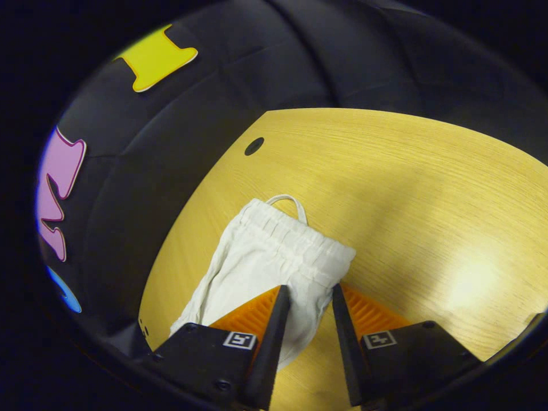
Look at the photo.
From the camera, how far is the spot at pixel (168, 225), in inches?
18.1 in
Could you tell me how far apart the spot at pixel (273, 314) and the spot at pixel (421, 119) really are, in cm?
28.7 cm
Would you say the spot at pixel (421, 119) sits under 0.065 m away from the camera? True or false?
false
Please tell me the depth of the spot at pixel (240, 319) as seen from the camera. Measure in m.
0.086 m
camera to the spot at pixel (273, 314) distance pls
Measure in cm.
9.1 cm
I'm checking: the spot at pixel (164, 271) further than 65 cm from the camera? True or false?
false
